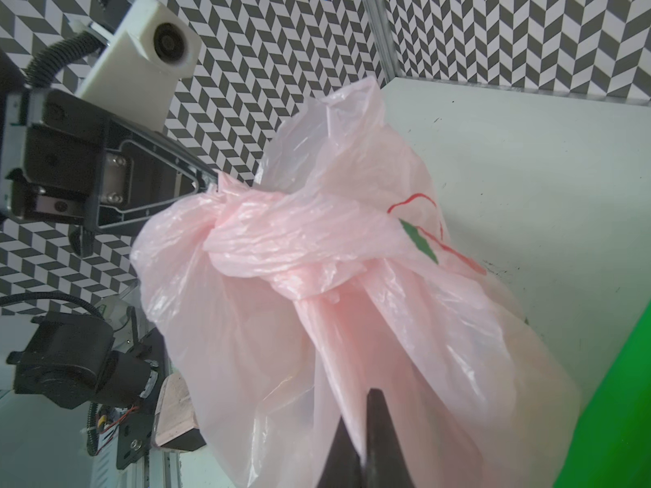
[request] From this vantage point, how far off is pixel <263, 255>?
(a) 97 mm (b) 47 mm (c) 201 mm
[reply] a
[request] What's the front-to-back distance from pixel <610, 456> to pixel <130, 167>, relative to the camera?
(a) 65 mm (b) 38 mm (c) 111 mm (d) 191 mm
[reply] a
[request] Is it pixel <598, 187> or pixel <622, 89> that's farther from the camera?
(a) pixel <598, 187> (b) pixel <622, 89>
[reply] b
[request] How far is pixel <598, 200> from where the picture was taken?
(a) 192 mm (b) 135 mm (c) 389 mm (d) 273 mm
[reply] d
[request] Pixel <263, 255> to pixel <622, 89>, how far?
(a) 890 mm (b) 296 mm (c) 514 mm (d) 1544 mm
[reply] c
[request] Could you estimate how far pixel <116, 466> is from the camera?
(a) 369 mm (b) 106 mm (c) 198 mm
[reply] a
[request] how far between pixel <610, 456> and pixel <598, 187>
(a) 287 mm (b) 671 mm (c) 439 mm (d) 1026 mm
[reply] a
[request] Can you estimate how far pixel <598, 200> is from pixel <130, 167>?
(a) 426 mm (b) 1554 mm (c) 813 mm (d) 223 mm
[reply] a
